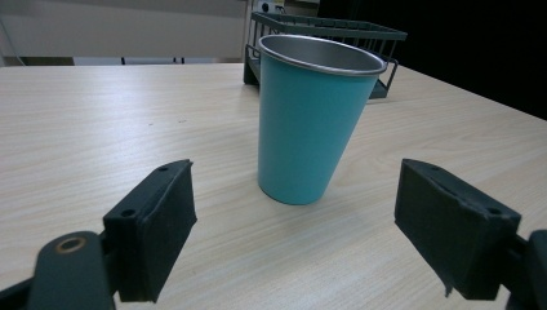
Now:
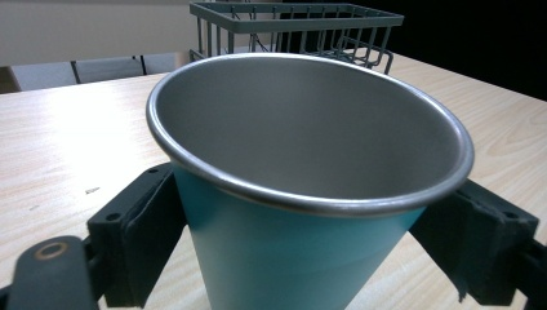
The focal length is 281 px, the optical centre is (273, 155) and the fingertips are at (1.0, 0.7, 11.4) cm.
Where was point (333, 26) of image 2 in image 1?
[353, 35]
